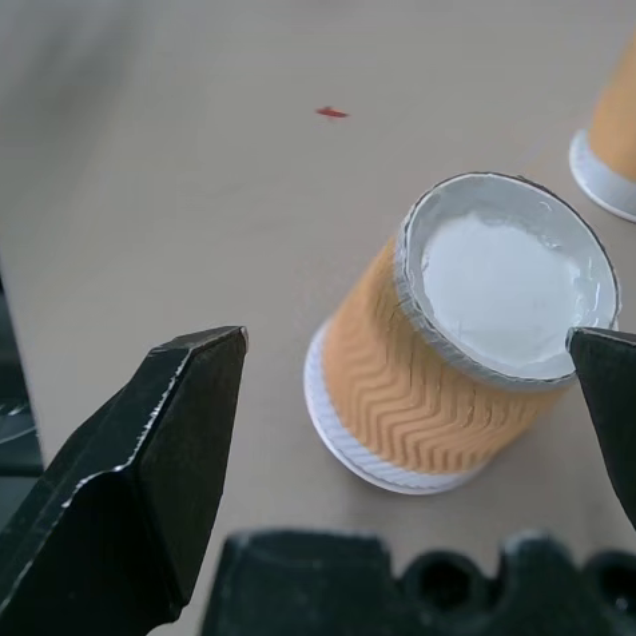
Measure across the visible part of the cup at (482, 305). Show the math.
Real span ~ 10.3 cm
Edges: (355, 471), (563, 201)
Span in pixels = sqrt((563 - 355)**2 + (471 - 201)**2) = 341 px
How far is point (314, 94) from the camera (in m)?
0.285
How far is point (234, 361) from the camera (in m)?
0.095
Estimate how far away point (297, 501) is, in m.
0.176
